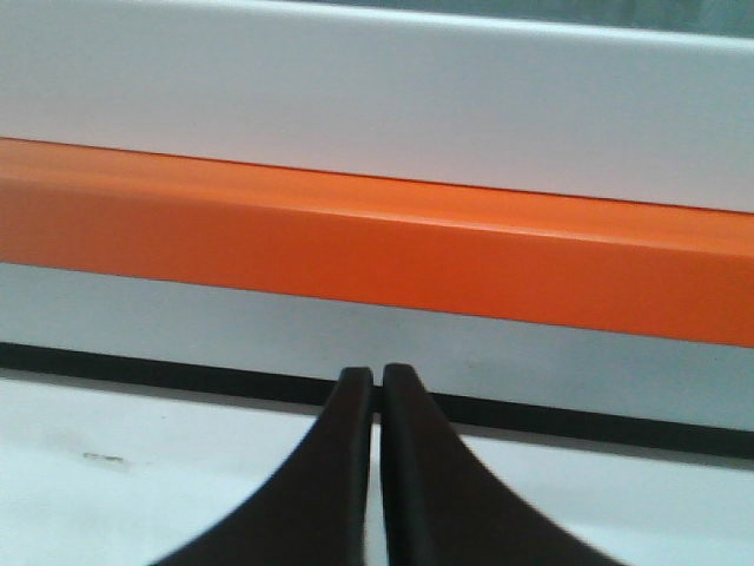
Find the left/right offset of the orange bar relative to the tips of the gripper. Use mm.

Right: 56 millimeters.

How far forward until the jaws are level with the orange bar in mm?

20 millimeters.

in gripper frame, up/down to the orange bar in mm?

Up: 23 millimeters.

